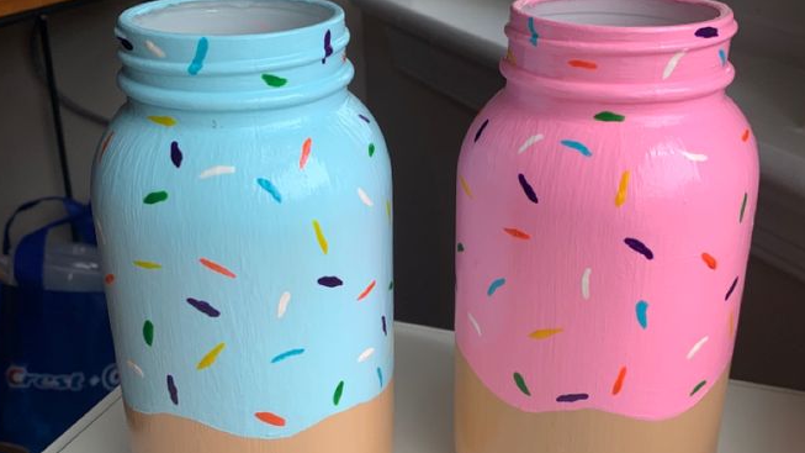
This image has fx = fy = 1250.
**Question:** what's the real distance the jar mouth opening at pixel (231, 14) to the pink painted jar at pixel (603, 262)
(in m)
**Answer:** 0.151 m

